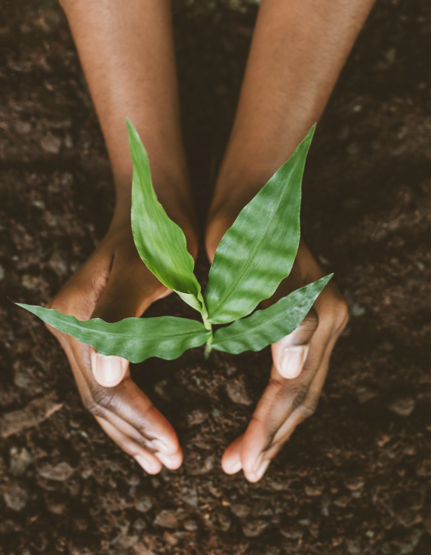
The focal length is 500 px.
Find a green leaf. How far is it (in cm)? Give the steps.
Position in the image: (259, 245)
Edge pixels: (218, 323), (315, 125)
Span in the image = √((315 - 218)² + (323 - 125)²) = 220 px
Physical span ≈ 15.0 cm
Distance = focal length · physical span / span in the image = 500 · 15.0 / 220 = 34.1 cm
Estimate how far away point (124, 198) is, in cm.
50.0
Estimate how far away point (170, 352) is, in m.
0.361
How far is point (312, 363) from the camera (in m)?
0.463
